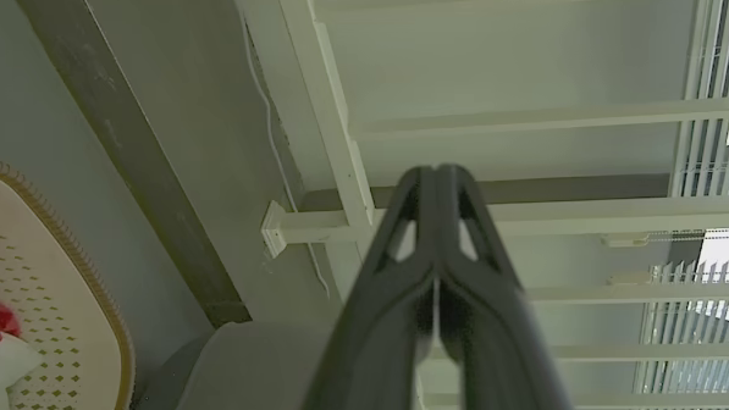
The spot at (322, 227) — depth?
(1) 40.5 in
(2) 83.8 in
(3) 19.5 in
(4) 173.5 in
1
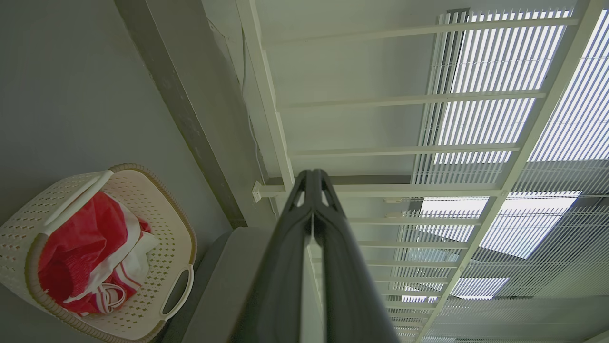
The spot at (60, 324) — depth?
(1) 14.1 in
(2) 27.9 in
1
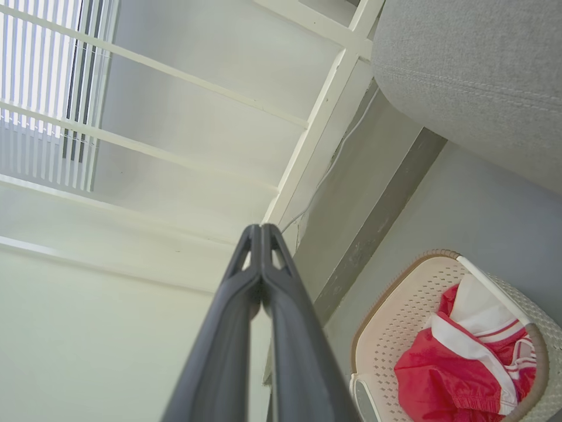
The spot at (448, 327) — depth?
(1) 37.5 in
(2) 17.5 in
2
